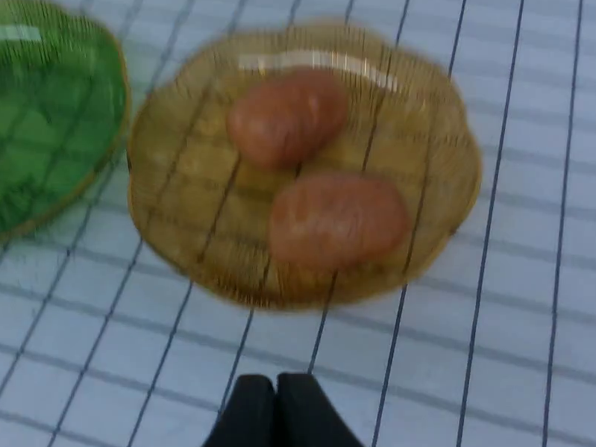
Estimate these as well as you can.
* **the amber plate at pixel x=198, y=194 physical width:** 253 millimetres
* **the potato at pixel x=288, y=116 maximum length:** 92 millimetres
* **gripper opening for the potato at pixel x=288, y=116:** 64 millimetres
* **the potato at pixel x=288, y=116 camera depth:** 482 millimetres
* **measured distance the amber plate at pixel x=198, y=194 to the potato at pixel x=288, y=116:** 94 millimetres
